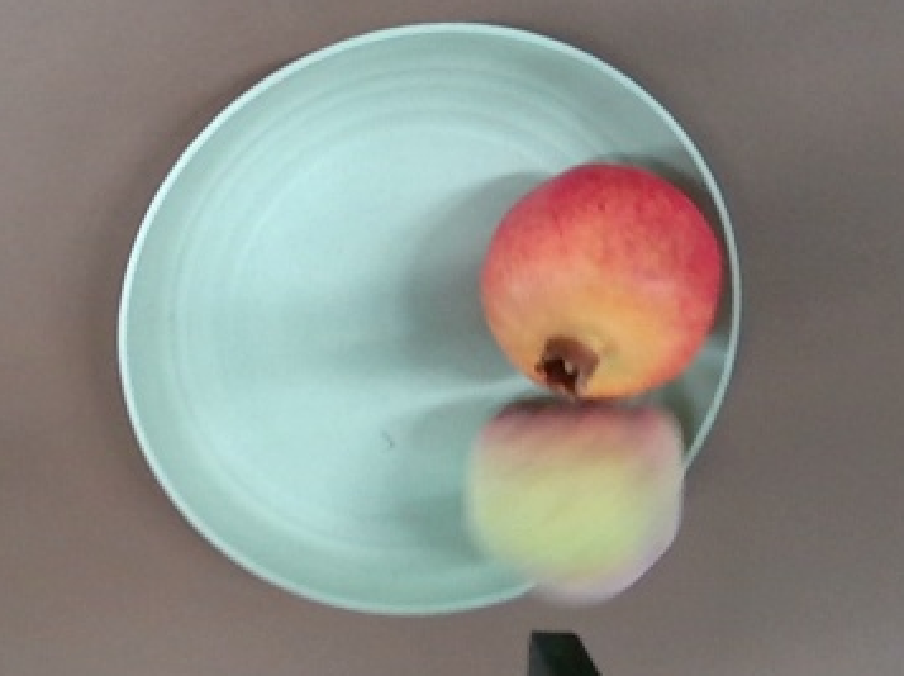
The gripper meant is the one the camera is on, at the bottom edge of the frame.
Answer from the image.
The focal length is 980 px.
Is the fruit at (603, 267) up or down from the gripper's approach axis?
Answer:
up
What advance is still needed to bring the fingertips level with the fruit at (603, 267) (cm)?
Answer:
14.1 cm
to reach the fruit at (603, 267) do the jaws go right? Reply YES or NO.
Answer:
YES
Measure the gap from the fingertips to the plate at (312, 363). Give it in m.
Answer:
0.214 m
